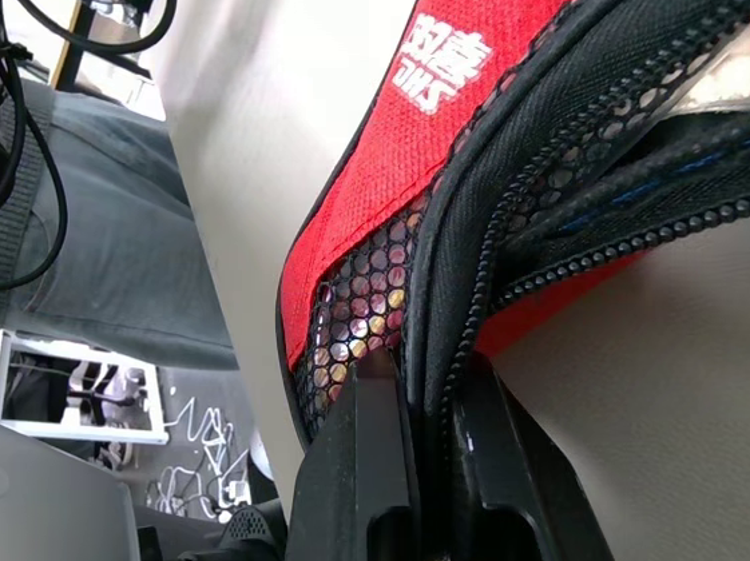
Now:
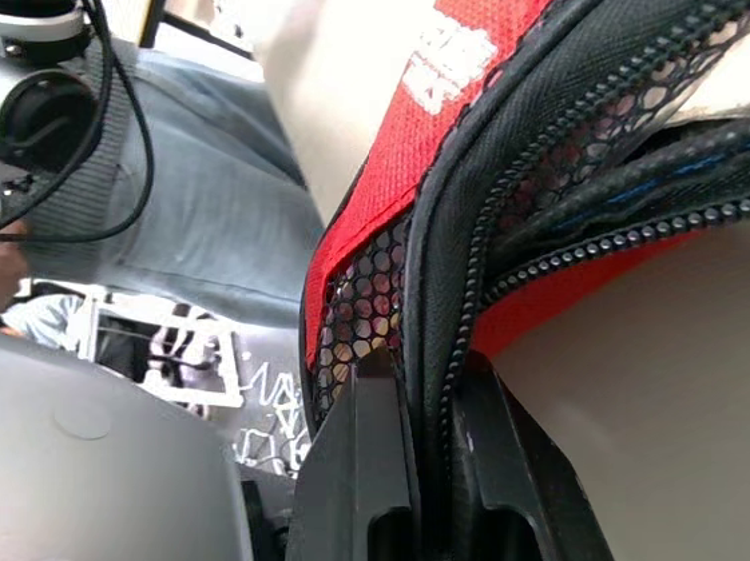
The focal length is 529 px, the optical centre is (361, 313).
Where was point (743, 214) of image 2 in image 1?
on the gripper
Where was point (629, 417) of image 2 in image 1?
hidden
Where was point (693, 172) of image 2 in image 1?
on the gripper
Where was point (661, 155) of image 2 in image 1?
on the gripper
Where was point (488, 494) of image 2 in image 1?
on the gripper
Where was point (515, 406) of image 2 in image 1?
on the gripper
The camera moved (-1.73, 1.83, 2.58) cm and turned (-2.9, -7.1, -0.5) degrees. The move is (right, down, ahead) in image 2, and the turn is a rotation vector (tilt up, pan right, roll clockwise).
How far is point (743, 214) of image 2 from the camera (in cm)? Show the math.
Same point in image 1: it moves with the camera, so can't triangulate
Estimated depth ≈ 6.5 cm
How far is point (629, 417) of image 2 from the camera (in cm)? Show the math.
Same point in image 1: hidden, so can't triangulate
Estimated depth ≈ 10.1 cm
